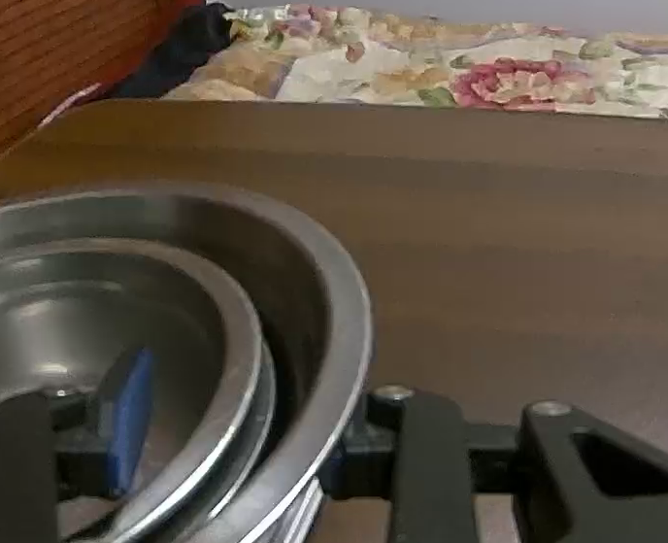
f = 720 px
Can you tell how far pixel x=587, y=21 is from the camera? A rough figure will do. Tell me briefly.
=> Measured from the camera, pixel x=587, y=21 is 1.94 m away.
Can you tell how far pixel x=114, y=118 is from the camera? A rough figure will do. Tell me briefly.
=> Measured from the camera, pixel x=114, y=118 is 0.51 m away.
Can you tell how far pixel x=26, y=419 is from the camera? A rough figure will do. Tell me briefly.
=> Measured from the camera, pixel x=26, y=419 is 0.09 m away.
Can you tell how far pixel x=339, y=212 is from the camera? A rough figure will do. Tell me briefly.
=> Measured from the camera, pixel x=339, y=212 is 0.36 m away.
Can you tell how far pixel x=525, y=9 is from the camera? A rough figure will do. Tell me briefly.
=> Measured from the camera, pixel x=525, y=9 is 1.98 m away.
